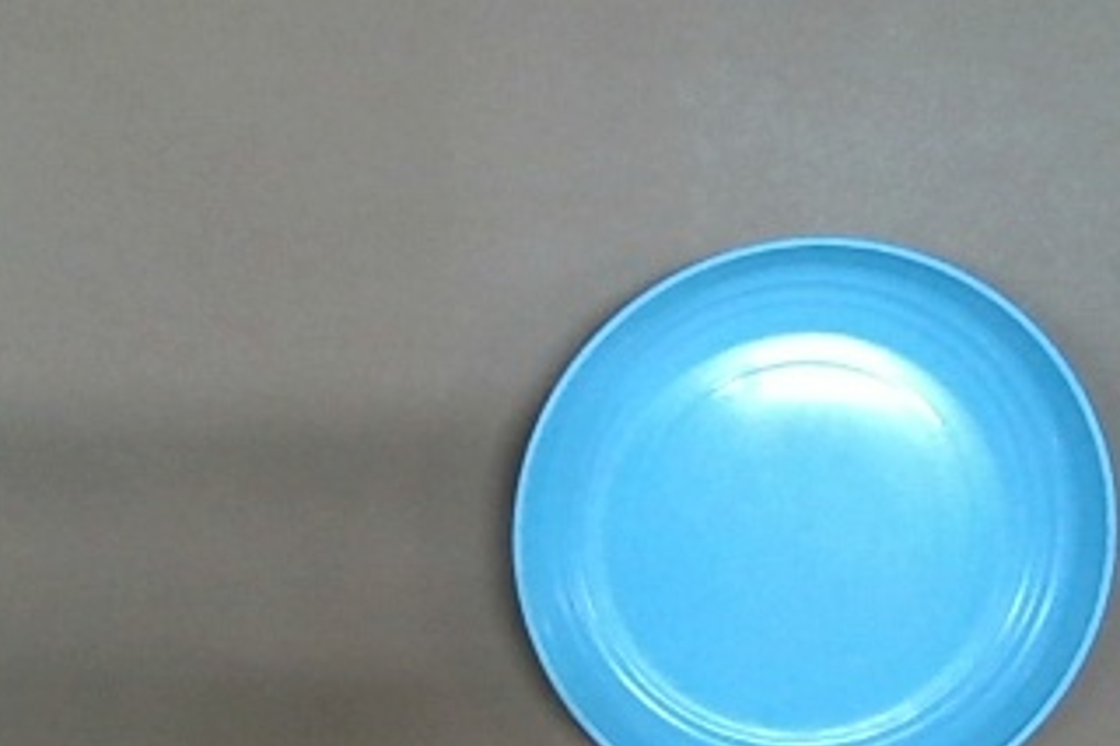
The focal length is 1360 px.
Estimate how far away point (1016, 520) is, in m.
0.46
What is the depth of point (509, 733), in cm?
48.5
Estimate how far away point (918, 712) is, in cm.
46.7
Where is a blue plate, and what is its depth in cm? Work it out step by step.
Position in the image: (820, 506)
Endpoints: (516, 532), (1114, 532)
Apparent size = 1114 − 516 = 598 px
True size ≈ 19.6 cm
Distance = focal length × true size ÷ apparent size = 1360 × 19.6 ÷ 598 = 44.6 cm
